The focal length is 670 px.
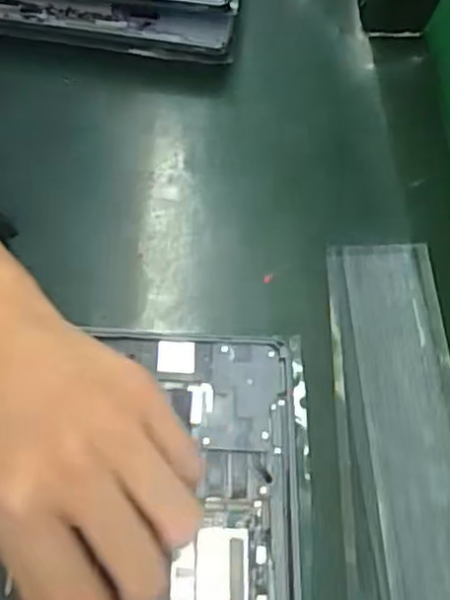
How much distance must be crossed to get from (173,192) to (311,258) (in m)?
0.094

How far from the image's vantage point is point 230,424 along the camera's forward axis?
0.314 meters

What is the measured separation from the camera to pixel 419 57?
0.465 m

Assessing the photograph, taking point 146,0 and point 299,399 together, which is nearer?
point 299,399

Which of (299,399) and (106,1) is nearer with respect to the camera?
(299,399)

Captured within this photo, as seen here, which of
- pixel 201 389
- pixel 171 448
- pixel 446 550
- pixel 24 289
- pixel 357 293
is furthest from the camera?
pixel 357 293

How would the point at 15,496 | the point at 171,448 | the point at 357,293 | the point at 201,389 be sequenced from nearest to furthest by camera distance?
the point at 15,496
the point at 171,448
the point at 201,389
the point at 357,293

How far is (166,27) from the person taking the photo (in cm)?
42.3

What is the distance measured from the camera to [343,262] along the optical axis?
0.408 meters

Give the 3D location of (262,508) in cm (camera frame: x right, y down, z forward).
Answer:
(1.5, 8.7, 30.6)

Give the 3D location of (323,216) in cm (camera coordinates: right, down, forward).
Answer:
(6.1, -5.3, 41.7)

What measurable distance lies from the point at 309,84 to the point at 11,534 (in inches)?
13.55

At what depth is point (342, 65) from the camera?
1.512ft

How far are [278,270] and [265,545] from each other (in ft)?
0.516

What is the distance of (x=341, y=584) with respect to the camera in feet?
1.180

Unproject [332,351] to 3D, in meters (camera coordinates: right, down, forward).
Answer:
(0.060, 0.027, 0.393)

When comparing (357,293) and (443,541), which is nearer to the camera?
(443,541)

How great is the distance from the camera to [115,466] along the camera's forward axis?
0.763 feet

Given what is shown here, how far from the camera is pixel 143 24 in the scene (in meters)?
0.424

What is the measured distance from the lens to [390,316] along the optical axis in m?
0.398

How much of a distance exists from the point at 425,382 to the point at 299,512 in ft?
0.395

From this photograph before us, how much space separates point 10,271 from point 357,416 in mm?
202

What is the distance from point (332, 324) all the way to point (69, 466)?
0.207 meters
